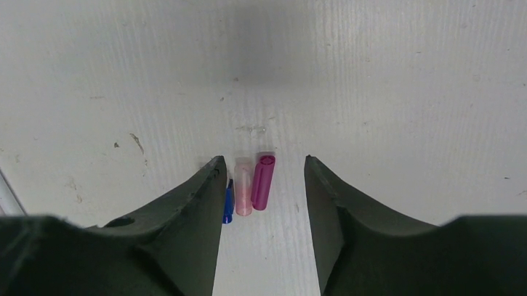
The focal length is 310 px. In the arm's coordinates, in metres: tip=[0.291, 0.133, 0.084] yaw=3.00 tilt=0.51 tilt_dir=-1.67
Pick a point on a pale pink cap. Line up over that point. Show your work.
Pale pink cap: at (243, 188)
Spot straight below the gripper: (269, 114)
Gap right in the picture ≈ -0.019 m
Gap up in the picture ≈ -0.056 m
Picture right, in the arm's axes = (cos(yaw), sin(yaw)) = (cos(3.00), sin(3.00)) = (-0.990, 0.141)
Picture up, in the arm's axes = (-sin(yaw), cos(yaw)) = (-0.141, -0.990)
Move = gap right · picture right + gap up · picture up = -0.019 · (-0.990, 0.141) + (-0.056) · (-0.141, -0.990) = (0.027, 0.053) m
Target = tip + move = (0.291, 0.133) + (0.027, 0.053) = (0.318, 0.186) m
Length of the move = √(0.027² + 0.053²) = 0.059 m
Lined up already (within 0.02 m)? 0.059 ≥ 0.02, so no
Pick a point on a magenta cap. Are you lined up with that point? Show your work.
Magenta cap: at (263, 181)
Spot straight below the gripper: (269, 114)
Gap right in the picture ≈ -0.005 m
Gap up in the picture ≈ -0.049 m
Picture right, in the arm's axes = (cos(yaw), sin(yaw)) = (cos(3.00), sin(3.00)) = (-0.990, 0.141)
Picture up, in the arm's axes = (-sin(yaw), cos(yaw)) = (-0.141, -0.990)
Move = gap right · picture right + gap up · picture up = -0.005 · (-0.990, 0.141) + (-0.049) · (-0.141, -0.990) = (0.012, 0.048) m
Target = tip + move = (0.291, 0.133) + (0.012, 0.048) = (0.303, 0.181) m
Length of the move = √(0.012² + 0.048²) = 0.049 m
Lined up (within 0.02 m)? 0.049 ≥ 0.02, so no
